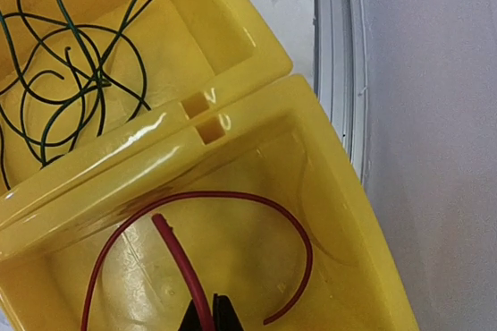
The yellow bin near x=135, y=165, left or right of the fingertips, and how much, in m? Format: JSON Count right as positive. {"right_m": -0.022}
What's the approach distance from the fingertips to the yellow bin, in m? Format: JSON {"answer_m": 0.017}
In the tool frame, what's the up-or-down component of the offset to the yellow bin from the tool axis, in m? Format: JSON Use signs: + is up. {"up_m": 0.045}
